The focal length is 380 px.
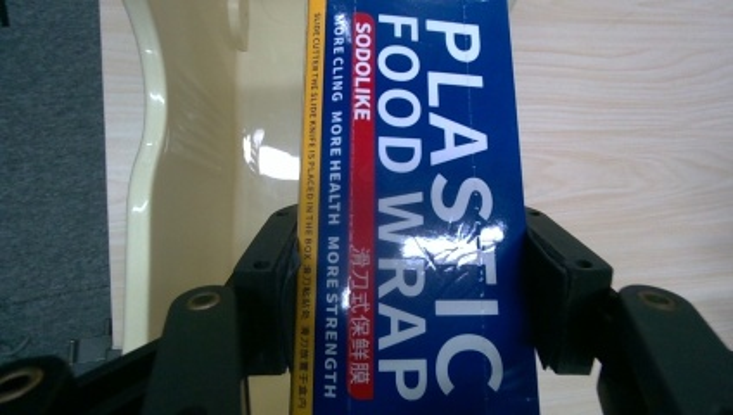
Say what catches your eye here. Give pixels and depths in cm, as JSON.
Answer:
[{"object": "box", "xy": [424, 215], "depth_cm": 9.2}]

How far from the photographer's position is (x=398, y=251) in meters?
0.089

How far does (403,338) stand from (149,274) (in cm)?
13.3

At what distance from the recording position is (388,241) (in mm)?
89

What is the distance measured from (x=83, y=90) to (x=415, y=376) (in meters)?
1.242

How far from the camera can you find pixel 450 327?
0.281ft

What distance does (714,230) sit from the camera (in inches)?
15.67

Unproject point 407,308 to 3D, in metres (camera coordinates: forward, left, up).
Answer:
(0.086, -0.009, -0.023)

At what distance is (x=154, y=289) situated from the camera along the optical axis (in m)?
0.170

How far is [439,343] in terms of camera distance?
0.085 metres

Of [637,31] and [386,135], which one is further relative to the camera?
[637,31]

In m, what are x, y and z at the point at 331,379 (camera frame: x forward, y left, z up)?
(0.081, 0.008, -0.037)

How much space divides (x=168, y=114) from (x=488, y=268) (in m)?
0.171

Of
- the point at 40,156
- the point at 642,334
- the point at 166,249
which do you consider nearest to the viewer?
the point at 642,334

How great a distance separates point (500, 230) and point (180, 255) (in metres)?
0.173

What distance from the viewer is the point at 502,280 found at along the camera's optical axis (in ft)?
0.294

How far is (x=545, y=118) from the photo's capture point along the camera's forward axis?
368 mm

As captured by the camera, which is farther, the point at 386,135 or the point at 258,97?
the point at 258,97
